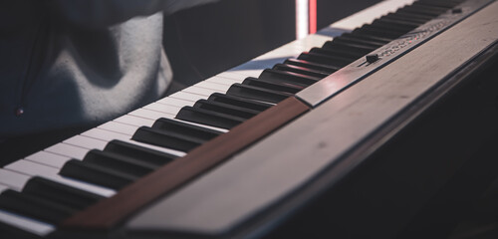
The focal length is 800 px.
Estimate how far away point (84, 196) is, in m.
0.579
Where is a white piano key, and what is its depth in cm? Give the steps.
Position in the image: (56, 177)
Endpoints: (6, 168), (115, 193)
Size in the image = √((115 − 6)² + (193 − 168)²) = 112 px
Real size ≈ 8.5 cm
Distance = focal length × real size / size in the image = 800 × 8.5 / 112 = 60.7 cm
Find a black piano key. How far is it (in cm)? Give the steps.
Position in the image: (96, 174)
Endpoints: (63, 167), (134, 180)
Size in the image = √((134 − 63)² + (180 − 167)²) = 72 px
Real size ≈ 5.5 cm
Distance = focal length × real size / size in the image = 800 × 5.5 / 72 = 61.1 cm
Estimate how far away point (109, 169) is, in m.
0.607
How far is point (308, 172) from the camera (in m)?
0.540
